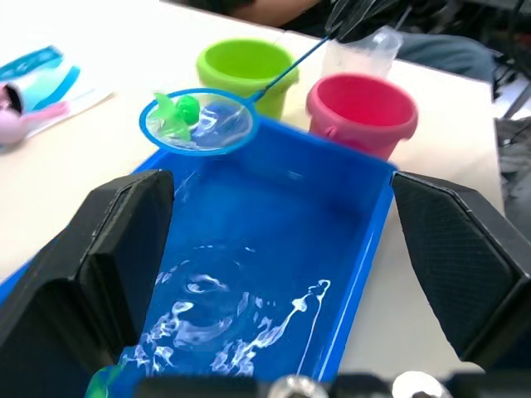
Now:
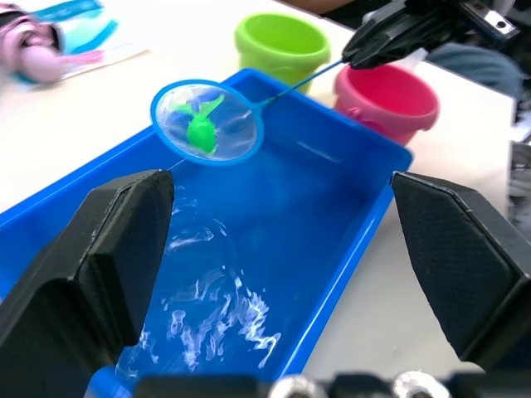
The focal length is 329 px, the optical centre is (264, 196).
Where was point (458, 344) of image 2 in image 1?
on the gripper
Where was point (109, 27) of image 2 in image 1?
[71, 76]
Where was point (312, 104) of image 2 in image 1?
[287, 131]
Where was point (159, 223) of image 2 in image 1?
on the gripper
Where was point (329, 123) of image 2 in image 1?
[308, 147]
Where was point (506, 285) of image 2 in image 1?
on the gripper
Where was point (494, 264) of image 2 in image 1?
on the gripper
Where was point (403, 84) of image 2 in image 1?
[377, 93]
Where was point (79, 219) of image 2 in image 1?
on the gripper
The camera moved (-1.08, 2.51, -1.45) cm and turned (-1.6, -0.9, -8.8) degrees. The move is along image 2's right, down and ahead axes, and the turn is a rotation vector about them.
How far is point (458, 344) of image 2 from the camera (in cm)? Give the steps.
In image 1: it moves with the camera, so can't triangulate
Depth ≈ 7.1 cm
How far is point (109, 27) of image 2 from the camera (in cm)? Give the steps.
In image 1: (71, 76)
Lens distortion: small
Corrected for the turn = (71, 76) rotated by (1.6, 0.9, 8.8) degrees = (97, 39)
Disparity in x = 97 − 109 = -12 px
Pixels from centre = 97 − 264 = -167 px
Depth = (focal length × move right − pixels from centre × move ahead) ÷ disparity = (329 × (-1.08) − (-167) × (-1.45)) ÷ (-12) = (-355.32 − 242.15) ÷ (-12) = -597.47 ÷ (-12) = 49.8 cm
